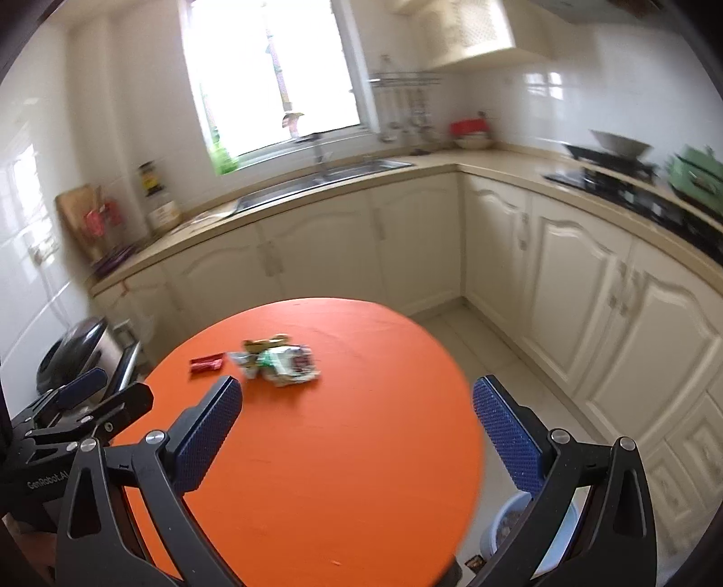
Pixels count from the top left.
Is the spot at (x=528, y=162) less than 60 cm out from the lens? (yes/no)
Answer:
No
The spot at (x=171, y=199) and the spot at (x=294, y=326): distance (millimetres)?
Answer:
The spot at (x=171, y=199) and the spot at (x=294, y=326) are 1207 mm apart.
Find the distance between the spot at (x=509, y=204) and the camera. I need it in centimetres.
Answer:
The camera sees the spot at (x=509, y=204) at a depth of 78.0 cm.
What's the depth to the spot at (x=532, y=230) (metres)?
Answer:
Seen from the camera, the spot at (x=532, y=230) lies at a depth of 0.724 m.
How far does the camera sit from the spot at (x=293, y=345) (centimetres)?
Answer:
The camera is separated from the spot at (x=293, y=345) by 36.9 cm.
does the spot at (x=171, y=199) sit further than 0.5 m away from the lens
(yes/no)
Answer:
Yes
